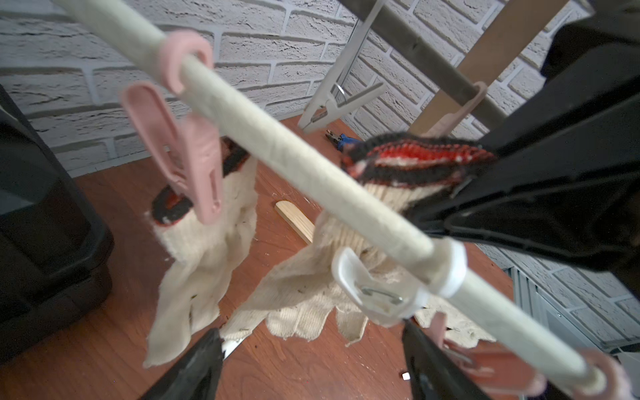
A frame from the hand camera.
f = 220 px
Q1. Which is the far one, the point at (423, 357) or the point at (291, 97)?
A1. the point at (291, 97)

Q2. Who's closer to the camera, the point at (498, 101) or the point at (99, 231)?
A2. the point at (99, 231)

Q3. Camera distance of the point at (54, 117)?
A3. 26.5 centimetres

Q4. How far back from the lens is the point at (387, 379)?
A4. 31.2 centimetres

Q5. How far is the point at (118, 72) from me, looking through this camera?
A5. 28.4 centimetres

